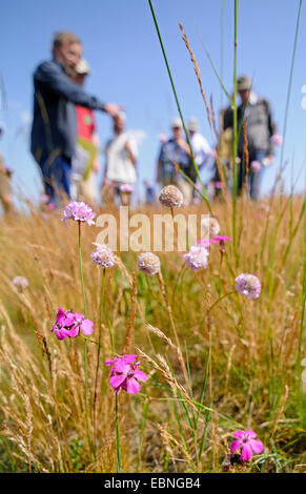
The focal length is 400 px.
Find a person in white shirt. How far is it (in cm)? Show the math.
Location: (120, 162)
Edge pixels: (113, 201), (124, 116)
Span in pixels = √((124 - 113)² + (201 - 116)²) = 86 px
True span ≈ 92.5 cm
Distance = focal length · true span / span in pixels = 400 · 92.5 / 86 = 430.2 cm
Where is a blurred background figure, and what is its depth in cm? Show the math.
Location: (60, 114)
Edge pixels: (54, 204), (66, 32)
Span in pixels = √((66 - 54)² + (204 - 32)²) = 172 px
True span ≈ 130.8 cm
Distance = focal length · true span / span in pixels = 400 · 130.8 / 172 = 304.2 cm
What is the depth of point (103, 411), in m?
1.317
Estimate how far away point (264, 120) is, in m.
4.281
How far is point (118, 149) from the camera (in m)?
4.436
